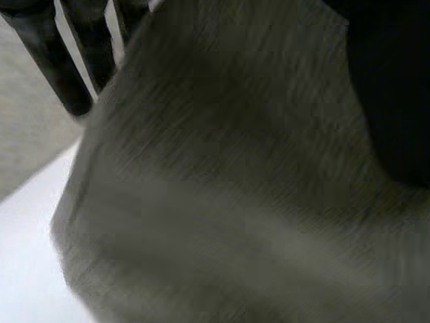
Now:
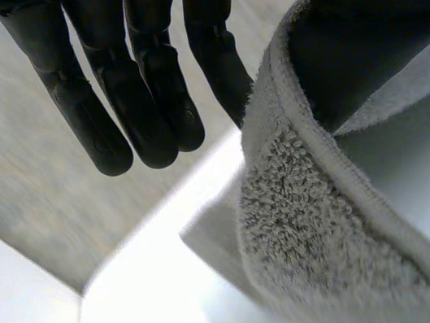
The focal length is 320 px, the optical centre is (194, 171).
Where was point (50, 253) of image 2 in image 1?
out of view
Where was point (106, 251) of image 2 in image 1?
out of view
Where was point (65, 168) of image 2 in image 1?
out of view
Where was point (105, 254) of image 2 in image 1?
out of view
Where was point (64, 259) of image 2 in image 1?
out of view
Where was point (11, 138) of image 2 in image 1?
out of view
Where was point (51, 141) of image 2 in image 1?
out of view
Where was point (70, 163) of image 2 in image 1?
out of view
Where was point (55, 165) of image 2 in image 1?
out of view
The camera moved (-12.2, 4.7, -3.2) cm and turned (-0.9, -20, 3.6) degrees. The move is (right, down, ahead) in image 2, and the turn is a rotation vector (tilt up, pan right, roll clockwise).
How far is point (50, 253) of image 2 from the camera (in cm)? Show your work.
In image 1: out of view, so can't triangulate
Depth by eye ~ 54.8 cm
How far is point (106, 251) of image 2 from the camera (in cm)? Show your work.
In image 1: out of view, so can't triangulate
Depth by eye ~ 57.5 cm
